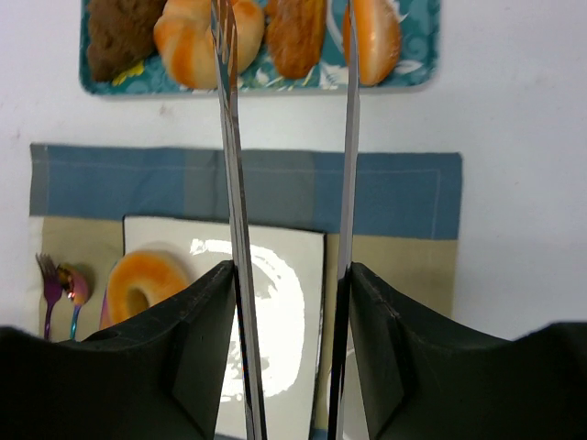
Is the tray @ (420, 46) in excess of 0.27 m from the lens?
yes
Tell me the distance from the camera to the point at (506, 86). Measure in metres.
From the viewpoint of this photo, the point at (506, 86) is 0.329 m away.
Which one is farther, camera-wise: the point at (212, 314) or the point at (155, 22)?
As for the point at (212, 314) and the point at (155, 22), the farther away is the point at (155, 22).
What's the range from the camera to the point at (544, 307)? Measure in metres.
The z-distance from the camera to the point at (544, 307) is 0.321 m.
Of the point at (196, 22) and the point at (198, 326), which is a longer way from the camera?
Of the point at (196, 22) and the point at (198, 326), the more distant from the viewpoint is the point at (196, 22).
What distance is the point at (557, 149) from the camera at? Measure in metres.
In this image, the depth of the point at (557, 149) is roughly 0.321 m.
